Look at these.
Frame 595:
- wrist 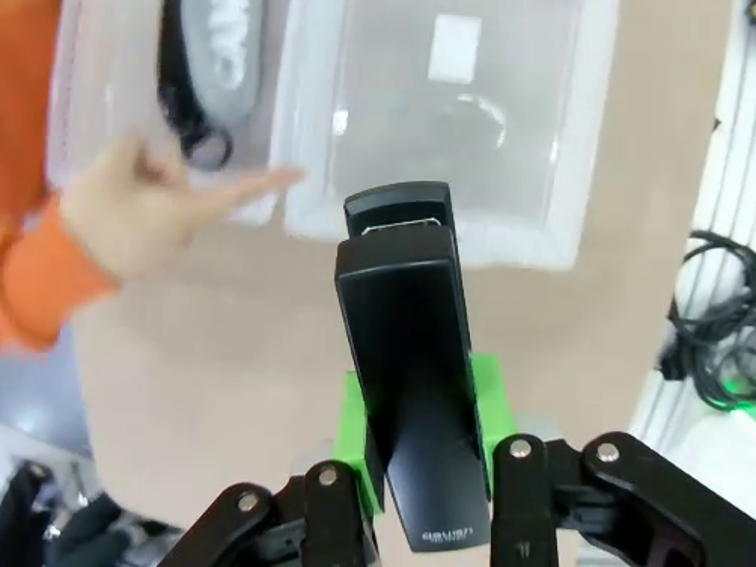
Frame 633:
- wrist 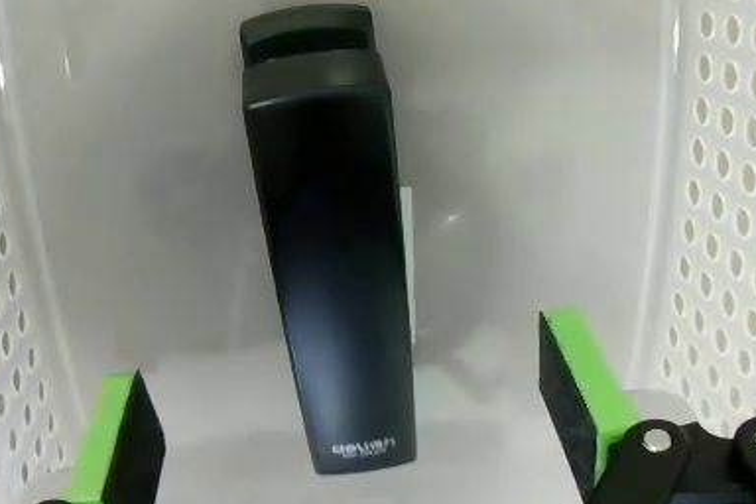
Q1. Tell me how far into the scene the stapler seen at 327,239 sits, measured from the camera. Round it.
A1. 6 in

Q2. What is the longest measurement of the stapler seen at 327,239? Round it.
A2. 5 in

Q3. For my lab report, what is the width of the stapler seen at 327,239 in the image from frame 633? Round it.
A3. 1 in

